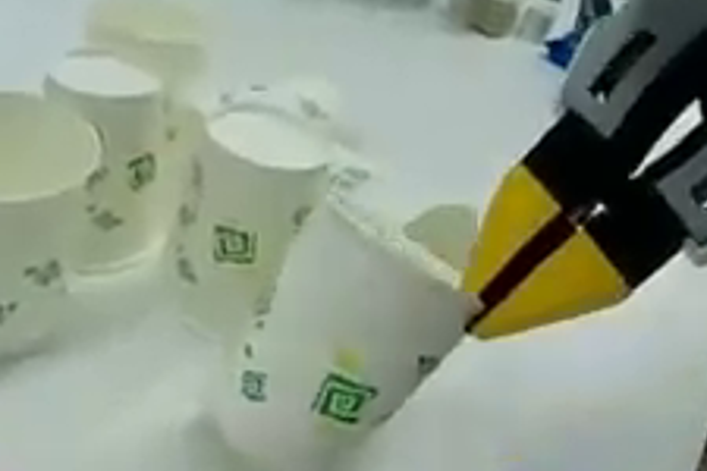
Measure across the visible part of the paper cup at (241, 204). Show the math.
Real size ≈ 9.1 cm
Edge pixels: (187, 313), (284, 119)
Apparent size = √((284 - 187)² + (313 - 119)²) = 217 px
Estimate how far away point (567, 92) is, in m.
0.184
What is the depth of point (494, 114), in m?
0.595
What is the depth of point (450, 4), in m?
0.911
